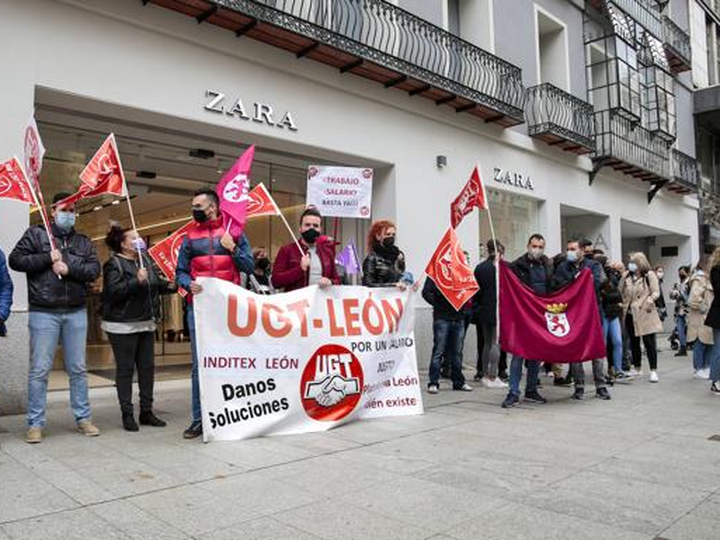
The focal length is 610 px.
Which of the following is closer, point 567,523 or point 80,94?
point 567,523

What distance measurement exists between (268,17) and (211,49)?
94cm

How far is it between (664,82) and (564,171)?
21.4ft

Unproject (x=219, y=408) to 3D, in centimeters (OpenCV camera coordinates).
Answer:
(-123, 121, 534)

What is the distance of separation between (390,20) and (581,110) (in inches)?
286

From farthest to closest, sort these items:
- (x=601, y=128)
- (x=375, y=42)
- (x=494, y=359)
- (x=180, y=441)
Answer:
(x=601, y=128) > (x=375, y=42) > (x=494, y=359) > (x=180, y=441)

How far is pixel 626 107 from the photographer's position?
683 inches

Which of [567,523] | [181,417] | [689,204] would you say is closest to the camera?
[567,523]

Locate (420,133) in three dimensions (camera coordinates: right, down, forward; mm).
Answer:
(1169, -2639, 11885)

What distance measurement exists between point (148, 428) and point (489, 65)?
34.6 ft

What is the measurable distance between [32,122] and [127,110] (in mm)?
2506

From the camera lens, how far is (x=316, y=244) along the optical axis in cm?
657

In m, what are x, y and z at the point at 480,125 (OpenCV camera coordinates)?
(2.60, -3.11, 13.21)

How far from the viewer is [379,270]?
24.8 ft

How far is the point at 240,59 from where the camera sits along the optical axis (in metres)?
8.96

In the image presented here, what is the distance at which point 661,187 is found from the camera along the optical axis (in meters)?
20.1

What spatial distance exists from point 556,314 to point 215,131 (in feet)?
17.5

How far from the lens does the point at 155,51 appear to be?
8.02 m

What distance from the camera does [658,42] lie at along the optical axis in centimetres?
1947

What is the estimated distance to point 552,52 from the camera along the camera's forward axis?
641 inches

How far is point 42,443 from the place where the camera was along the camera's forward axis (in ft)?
17.2

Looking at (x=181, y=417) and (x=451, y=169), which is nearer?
(x=181, y=417)

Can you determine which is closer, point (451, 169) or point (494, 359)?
point (494, 359)
